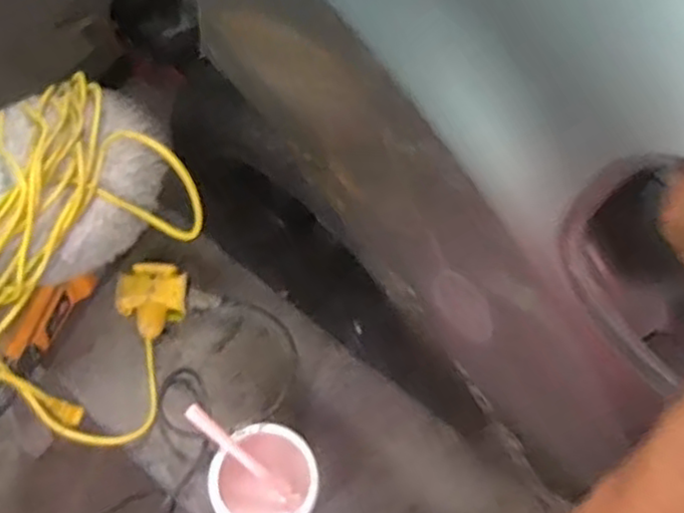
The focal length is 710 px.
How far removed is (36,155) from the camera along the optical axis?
2.292 feet

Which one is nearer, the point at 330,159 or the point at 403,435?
the point at 330,159

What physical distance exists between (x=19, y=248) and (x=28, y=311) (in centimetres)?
10.3

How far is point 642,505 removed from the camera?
0.33m

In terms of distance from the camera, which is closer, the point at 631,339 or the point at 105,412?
the point at 631,339

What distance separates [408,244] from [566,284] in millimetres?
227

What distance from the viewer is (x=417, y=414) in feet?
2.62

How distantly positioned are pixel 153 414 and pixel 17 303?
19.1 cm

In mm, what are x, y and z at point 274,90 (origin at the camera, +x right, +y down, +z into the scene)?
(-66, -161, 674)

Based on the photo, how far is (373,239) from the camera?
0.69 metres

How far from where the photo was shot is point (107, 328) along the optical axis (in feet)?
2.68

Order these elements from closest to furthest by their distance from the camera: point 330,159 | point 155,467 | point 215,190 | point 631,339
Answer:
point 631,339 → point 330,159 → point 155,467 → point 215,190

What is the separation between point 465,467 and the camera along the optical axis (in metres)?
0.78

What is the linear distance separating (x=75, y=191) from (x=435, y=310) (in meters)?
0.38

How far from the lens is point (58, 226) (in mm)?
692

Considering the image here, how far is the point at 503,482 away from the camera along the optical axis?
2.561 feet

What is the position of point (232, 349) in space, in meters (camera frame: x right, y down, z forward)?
(-0.130, 0.108, 0.834)

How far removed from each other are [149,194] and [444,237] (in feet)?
1.00

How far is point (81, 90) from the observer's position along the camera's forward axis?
76.5 cm

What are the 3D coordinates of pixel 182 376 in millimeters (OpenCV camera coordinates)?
(-178, 132, 787)

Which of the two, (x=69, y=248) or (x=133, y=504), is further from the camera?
(x=133, y=504)

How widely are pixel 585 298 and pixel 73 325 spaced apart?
0.58m

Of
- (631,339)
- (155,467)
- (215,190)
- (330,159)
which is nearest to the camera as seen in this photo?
(631,339)
